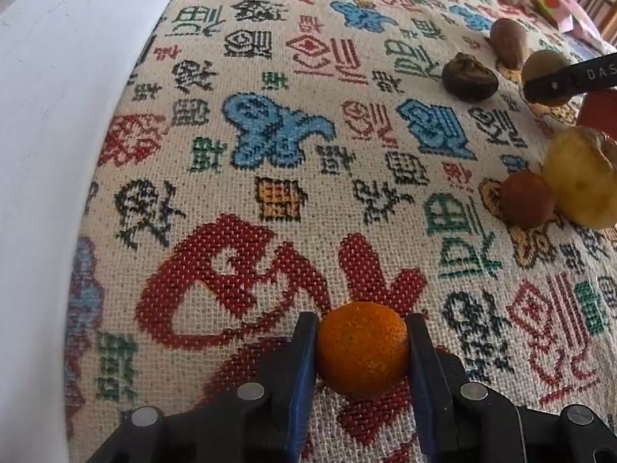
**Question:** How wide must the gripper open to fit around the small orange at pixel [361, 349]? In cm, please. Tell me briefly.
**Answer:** Close to 2.6 centimeters.

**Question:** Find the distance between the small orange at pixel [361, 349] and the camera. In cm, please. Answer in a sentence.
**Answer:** It's roughly 9.5 centimeters from the lens.

